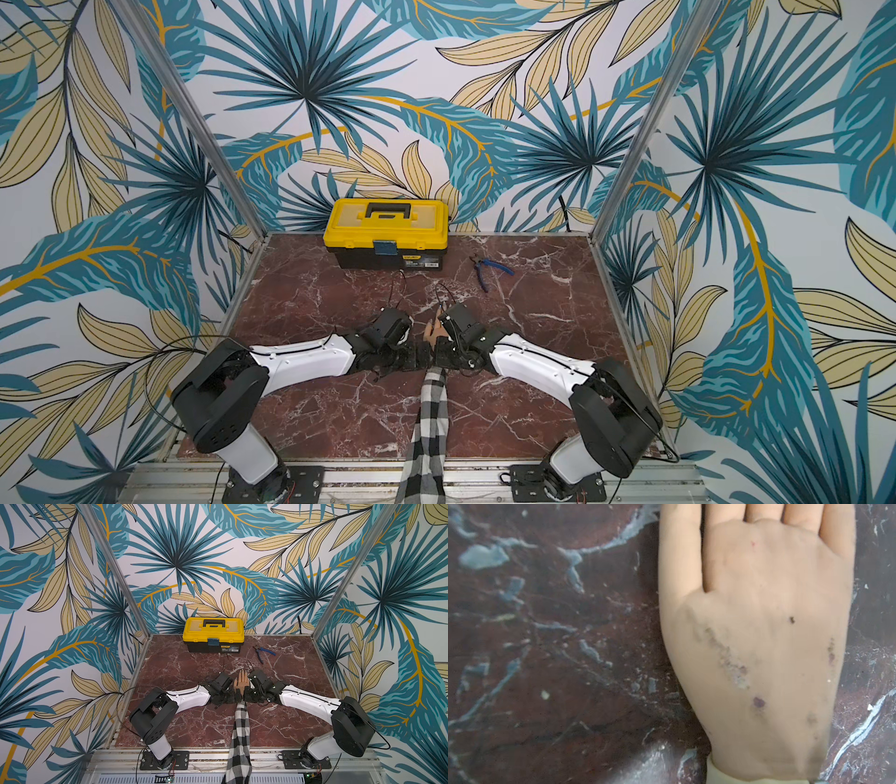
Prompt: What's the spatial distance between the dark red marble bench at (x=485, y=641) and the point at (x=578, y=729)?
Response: 0.044m

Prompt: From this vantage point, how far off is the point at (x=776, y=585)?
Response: About 0.102m.

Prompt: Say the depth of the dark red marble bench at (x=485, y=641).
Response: The camera is 0.085m from the dark red marble bench at (x=485, y=641).

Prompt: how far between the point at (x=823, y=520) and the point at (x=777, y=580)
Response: Approximately 0.045m.

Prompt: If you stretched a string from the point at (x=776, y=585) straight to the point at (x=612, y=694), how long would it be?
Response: Just about 0.082m.

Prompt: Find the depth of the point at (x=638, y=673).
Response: Roughly 0.110m.

